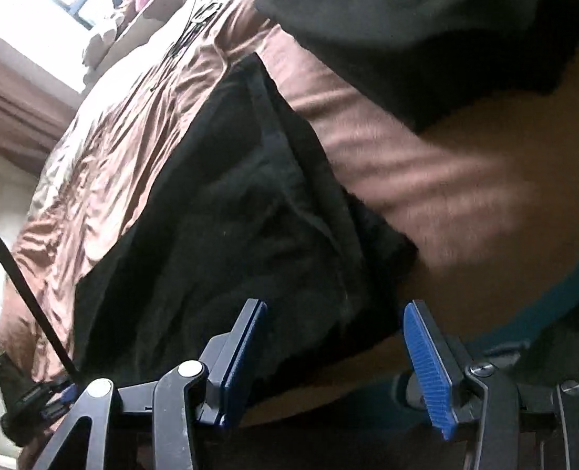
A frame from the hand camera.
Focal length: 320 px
### I'd like the distance from the camera to pixel (339, 152).
Approximately 10.0 inches.

### I want to know how far pixel (505, 175) is from the bedspread at pixel (444, 185).
I'd say 1.5 inches.

### Looking at this photo, what's the depth of the bedspread at pixel (444, 185)?
It's 7.5 inches away.

### how far apart pixel (418, 317) and pixel (339, 152)
Just about 7.1 inches.

### Kindly provide the distance between pixel (494, 170) and pixel (421, 57).
Approximately 3.3 inches.

### What depth would a depth sensor at the camera report for pixel (463, 247)?
I'd say 7.0 inches.

### I want to know how far pixel (421, 57) is from the camera.
It's 6.7 inches away.

### What distance is pixel (559, 204) from the camera at?
Depth: 6.1 inches.

